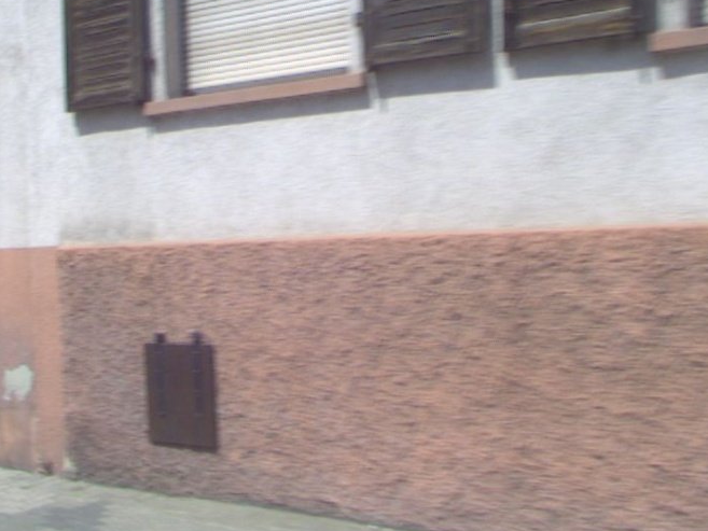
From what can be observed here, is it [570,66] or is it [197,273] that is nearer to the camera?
[570,66]

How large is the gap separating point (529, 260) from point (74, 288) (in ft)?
9.76

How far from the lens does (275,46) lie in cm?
582

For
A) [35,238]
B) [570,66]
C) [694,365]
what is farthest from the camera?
[35,238]

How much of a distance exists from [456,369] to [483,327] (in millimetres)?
241

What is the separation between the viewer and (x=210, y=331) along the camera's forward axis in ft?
19.1

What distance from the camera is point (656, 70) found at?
4583mm

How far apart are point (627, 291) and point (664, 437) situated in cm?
61

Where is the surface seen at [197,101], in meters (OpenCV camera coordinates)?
(-0.88, -0.87, 5.84)

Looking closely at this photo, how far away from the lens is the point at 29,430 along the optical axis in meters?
6.78

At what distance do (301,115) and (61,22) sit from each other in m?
1.97

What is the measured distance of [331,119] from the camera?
5458 millimetres

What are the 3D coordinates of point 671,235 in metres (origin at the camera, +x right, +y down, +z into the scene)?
(1.31, -0.12, 4.49)

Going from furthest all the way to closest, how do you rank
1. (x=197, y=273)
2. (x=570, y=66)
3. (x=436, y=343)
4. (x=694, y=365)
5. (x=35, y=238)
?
(x=35, y=238) → (x=197, y=273) → (x=436, y=343) → (x=570, y=66) → (x=694, y=365)

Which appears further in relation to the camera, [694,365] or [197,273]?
[197,273]

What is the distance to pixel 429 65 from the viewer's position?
5.12 meters

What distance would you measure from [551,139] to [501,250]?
1.72 feet

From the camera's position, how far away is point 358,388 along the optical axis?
5.33 m

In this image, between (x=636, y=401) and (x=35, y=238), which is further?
(x=35, y=238)

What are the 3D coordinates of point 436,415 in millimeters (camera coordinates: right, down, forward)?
(389, 690, 5097)

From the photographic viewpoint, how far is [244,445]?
5738 millimetres

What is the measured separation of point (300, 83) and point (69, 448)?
2678mm

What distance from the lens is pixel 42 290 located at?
21.9ft
